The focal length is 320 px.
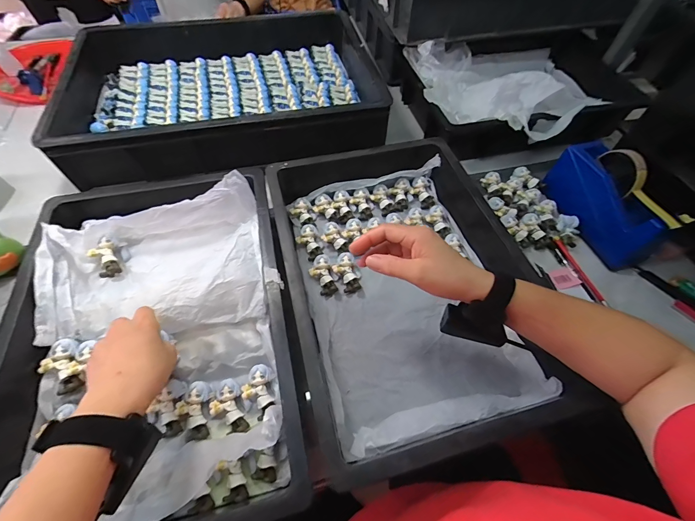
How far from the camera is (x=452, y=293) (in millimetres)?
311

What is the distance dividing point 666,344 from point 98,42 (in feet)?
3.571

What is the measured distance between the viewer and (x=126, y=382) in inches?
10.86

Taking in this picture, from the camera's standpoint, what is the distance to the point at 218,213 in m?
0.453

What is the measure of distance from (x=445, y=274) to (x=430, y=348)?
17.0 cm

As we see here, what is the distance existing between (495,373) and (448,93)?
579 millimetres

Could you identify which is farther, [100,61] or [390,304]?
[100,61]

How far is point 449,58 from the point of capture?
74.2cm

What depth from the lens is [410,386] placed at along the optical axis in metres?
0.410

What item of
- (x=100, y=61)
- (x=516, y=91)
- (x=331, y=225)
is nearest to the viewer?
(x=331, y=225)

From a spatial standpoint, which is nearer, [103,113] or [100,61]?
[103,113]

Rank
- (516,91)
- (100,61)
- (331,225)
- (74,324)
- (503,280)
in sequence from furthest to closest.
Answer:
(100,61) → (516,91) → (331,225) → (74,324) → (503,280)

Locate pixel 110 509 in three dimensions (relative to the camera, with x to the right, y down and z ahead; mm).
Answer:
(-197, 208, 264)

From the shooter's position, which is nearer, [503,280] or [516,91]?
[503,280]

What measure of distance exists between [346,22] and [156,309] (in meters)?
0.743

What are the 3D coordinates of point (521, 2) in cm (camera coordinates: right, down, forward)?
(34.5, -51.1, 62.7)

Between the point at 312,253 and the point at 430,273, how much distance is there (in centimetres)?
24.9

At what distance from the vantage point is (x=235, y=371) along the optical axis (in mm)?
410

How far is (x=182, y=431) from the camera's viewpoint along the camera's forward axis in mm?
372

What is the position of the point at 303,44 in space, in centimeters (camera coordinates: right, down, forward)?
(-11.3, -55.1, 80.8)

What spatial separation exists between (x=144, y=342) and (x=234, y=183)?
0.787 ft

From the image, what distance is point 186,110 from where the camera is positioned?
2.163ft

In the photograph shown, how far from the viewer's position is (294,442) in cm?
30.3
